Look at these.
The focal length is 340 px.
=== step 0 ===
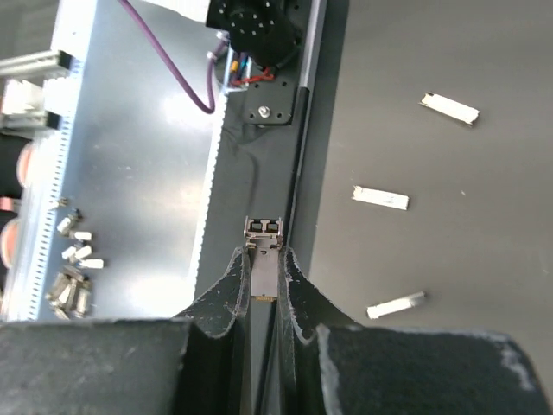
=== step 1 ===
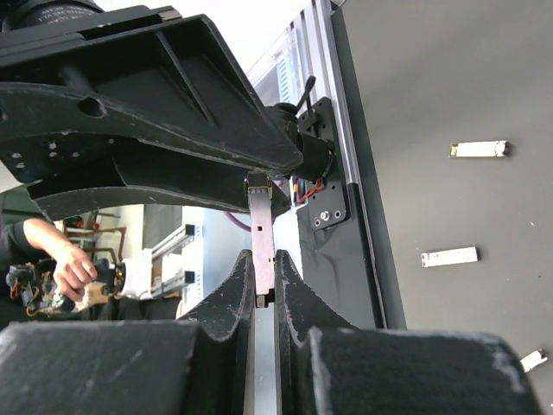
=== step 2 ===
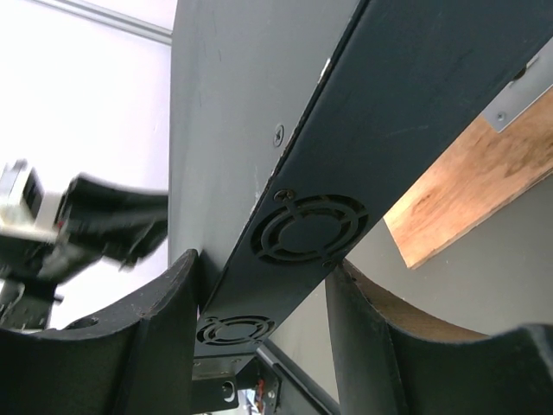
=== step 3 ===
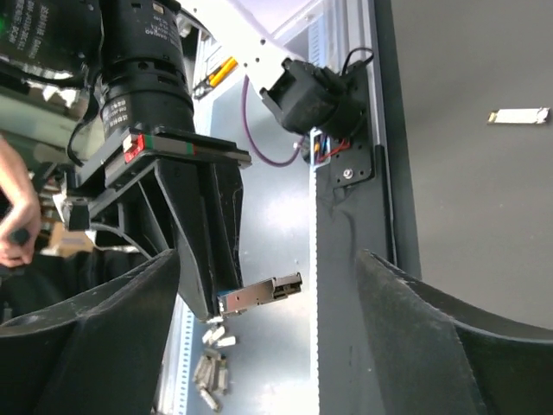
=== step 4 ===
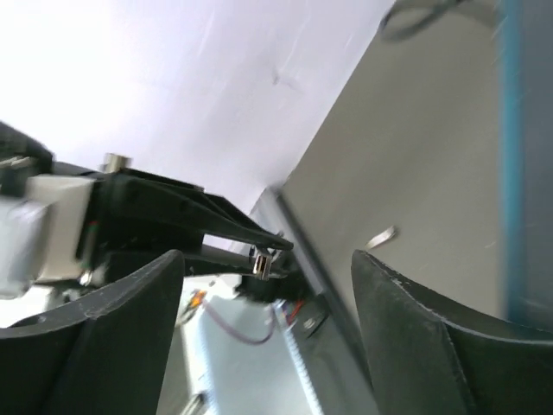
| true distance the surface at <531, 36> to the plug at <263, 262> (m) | 0.185 |
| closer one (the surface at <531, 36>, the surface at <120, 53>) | surface at <531, 36> |
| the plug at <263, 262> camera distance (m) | 0.240 |
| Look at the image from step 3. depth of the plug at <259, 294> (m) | 0.138 |
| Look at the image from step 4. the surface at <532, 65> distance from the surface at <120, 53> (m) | 0.676 |
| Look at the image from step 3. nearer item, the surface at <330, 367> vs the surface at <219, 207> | surface at <219, 207> |
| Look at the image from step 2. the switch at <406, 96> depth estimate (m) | 0.070 |
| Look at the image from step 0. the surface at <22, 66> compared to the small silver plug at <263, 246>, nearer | small silver plug at <263, 246> |
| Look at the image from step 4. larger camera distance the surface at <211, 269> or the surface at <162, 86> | surface at <162, 86> |
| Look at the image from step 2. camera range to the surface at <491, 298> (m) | 0.337 |
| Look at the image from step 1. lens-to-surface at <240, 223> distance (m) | 0.668 |
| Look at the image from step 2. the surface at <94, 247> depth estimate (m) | 0.370 |
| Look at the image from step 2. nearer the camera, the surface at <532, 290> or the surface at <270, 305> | surface at <270, 305> |
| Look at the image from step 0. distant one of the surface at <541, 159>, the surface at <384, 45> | surface at <384, 45> |
